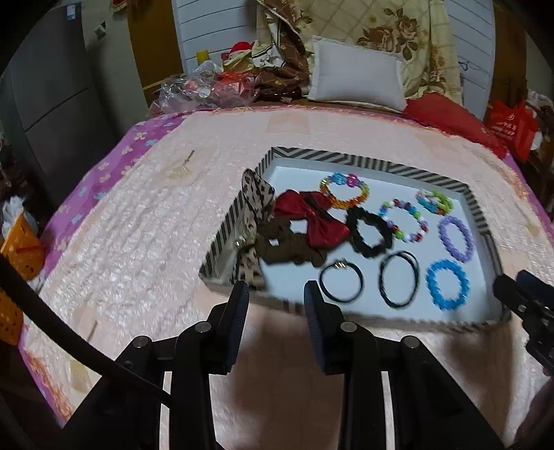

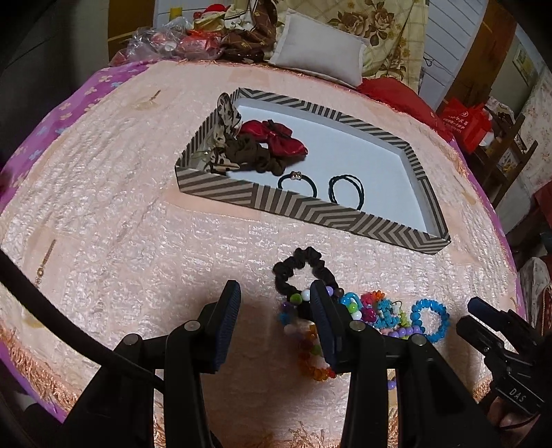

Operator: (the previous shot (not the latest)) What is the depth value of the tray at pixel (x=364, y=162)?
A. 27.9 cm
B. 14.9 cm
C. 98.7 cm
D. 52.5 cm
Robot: A.
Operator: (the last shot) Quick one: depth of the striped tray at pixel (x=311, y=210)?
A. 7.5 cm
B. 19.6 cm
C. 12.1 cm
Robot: B.
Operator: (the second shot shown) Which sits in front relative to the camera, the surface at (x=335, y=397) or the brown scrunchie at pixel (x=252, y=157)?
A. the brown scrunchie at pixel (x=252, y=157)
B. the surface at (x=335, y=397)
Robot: B.
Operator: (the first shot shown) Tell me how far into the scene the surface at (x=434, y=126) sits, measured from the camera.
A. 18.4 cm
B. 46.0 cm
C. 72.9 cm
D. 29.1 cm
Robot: B.
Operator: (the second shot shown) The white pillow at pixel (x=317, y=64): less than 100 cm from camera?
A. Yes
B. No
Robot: A.
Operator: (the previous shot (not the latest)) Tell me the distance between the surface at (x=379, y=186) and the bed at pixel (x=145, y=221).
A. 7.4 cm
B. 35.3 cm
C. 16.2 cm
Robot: B.
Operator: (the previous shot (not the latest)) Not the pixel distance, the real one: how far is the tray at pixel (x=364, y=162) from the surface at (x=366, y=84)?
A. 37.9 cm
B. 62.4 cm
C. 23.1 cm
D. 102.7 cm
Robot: B.
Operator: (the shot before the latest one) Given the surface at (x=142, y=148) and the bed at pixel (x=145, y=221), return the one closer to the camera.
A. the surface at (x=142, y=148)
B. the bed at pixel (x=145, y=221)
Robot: B.
